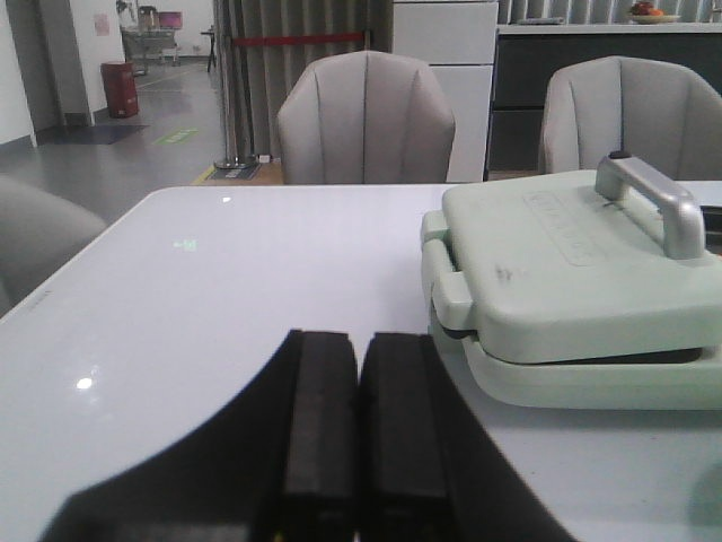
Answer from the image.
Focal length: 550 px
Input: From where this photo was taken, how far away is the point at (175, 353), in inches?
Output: 18.7 in
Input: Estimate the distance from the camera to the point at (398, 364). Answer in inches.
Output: 4.0 in
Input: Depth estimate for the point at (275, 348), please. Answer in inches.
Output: 19.0 in
